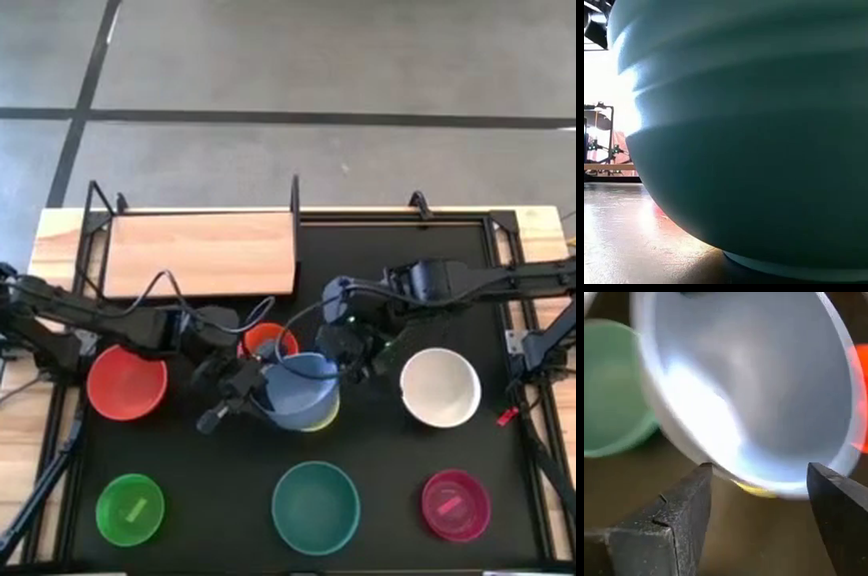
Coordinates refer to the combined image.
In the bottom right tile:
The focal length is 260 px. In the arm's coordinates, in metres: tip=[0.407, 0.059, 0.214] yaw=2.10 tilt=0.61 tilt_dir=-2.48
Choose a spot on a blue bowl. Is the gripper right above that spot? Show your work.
Blue bowl: at (743, 386)
Going straight down, the gripper lands at: (765, 489)
Gap right in the picture ≈ -0.015 m
Gap up in the picture ≈ 0.069 m
Picture right, in the arm's axes = (cos(yaw), sin(yaw)) = (cos(2.10), sin(2.10)) = (-0.505, 0.863)
Picture up, in the arm's axes = (-sin(yaw), cos(yaw)) = (-0.863, -0.505)
Move = gap right × picture right + gap up × picture up = -0.015 × (-0.505, 0.863) + 0.069 × (-0.863, -0.505) = (-0.052, -0.048) m
New position = tip + move = (0.407, 0.059) + (-0.052, -0.048) = (0.355, 0.011) m
Distance to move = √((-0.052)² + (-0.048)²) = 0.071 m
Lined up (within 0.02 m)? 0.071 ≥ 0.02, so no
